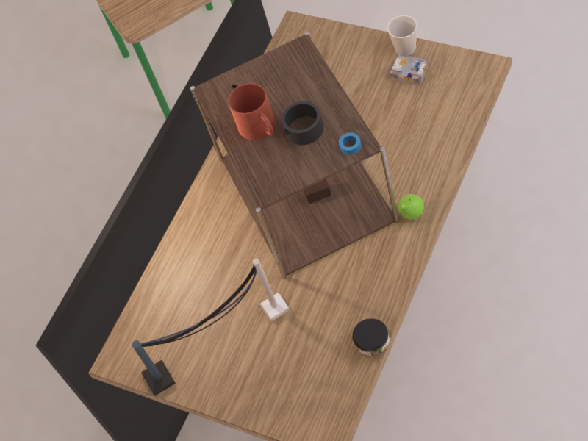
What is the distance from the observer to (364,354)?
276.9 centimetres

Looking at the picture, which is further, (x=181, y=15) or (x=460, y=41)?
(x=460, y=41)

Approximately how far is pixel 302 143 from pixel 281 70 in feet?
0.779

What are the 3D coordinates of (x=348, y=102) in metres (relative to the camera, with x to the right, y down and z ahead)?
(0.128, -0.279, 2.787)

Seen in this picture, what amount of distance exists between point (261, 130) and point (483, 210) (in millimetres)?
1378

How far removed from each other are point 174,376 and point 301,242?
463 millimetres

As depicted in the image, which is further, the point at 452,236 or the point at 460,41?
the point at 460,41

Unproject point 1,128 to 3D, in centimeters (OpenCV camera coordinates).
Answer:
(-112.3, -35.1, 451.4)

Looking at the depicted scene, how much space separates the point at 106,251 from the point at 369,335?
71.8cm

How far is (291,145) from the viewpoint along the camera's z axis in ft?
9.024

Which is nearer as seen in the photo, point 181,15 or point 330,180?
point 330,180

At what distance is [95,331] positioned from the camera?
9.995 ft

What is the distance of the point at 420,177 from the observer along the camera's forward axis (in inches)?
118.59

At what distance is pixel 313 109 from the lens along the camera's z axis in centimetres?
274.5

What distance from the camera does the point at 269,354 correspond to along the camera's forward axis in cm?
282.1

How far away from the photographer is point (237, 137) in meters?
2.792

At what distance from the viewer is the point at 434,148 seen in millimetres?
3052
